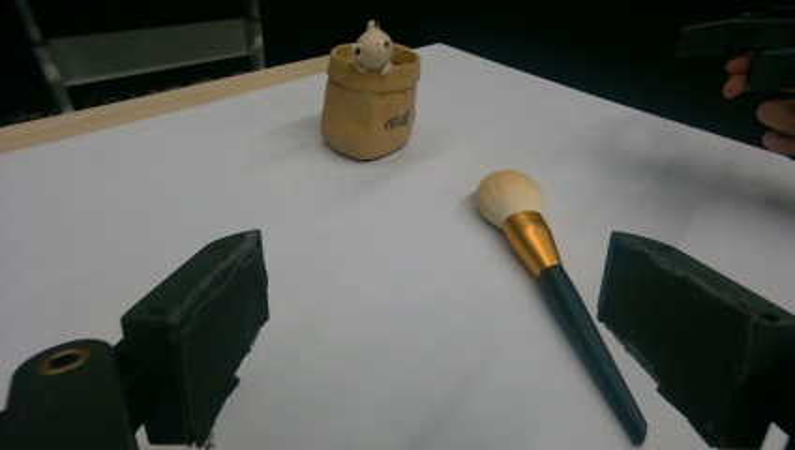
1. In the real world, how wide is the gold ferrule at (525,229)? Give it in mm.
About 26 millimeters, judging by the image.
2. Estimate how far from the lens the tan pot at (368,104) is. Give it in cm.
It's 31.6 centimeters away.
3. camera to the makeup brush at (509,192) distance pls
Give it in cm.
About 28.2 centimeters from the camera.
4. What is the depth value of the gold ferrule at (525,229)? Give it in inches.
It's roughly 10.4 inches from the lens.
